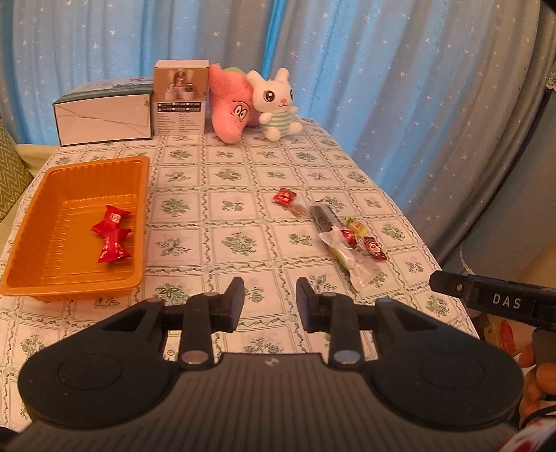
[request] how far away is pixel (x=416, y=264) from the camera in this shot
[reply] It's about 17 inches away.
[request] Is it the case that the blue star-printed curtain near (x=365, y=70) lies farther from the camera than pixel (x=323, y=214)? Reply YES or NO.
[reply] YES.
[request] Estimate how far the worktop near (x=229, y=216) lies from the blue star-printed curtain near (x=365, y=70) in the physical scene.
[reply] That's roughly 30 inches.
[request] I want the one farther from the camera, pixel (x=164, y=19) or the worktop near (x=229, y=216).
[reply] Pixel (x=164, y=19) is further away.
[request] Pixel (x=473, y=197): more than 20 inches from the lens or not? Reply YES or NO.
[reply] YES.
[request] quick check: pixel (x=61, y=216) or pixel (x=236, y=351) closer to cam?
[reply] Pixel (x=236, y=351), I think.
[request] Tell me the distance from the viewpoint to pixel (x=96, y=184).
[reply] Estimated at 16 inches.
